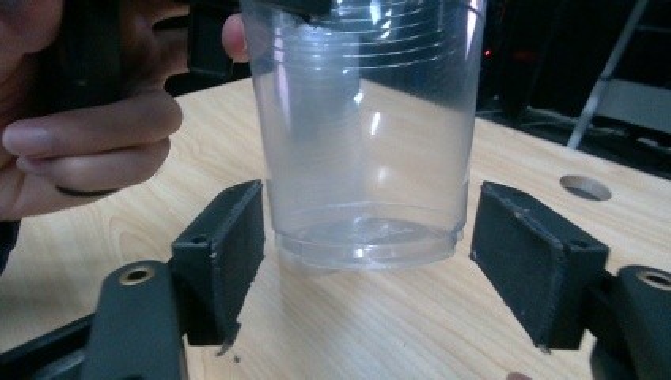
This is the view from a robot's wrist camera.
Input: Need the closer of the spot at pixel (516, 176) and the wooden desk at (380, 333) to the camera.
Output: The wooden desk at (380, 333), I think.
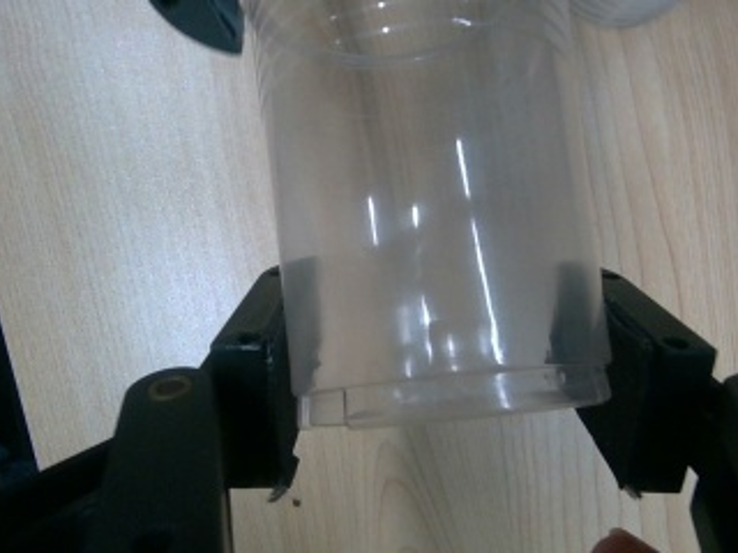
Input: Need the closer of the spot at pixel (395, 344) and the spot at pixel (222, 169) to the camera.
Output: The spot at pixel (395, 344), I think.
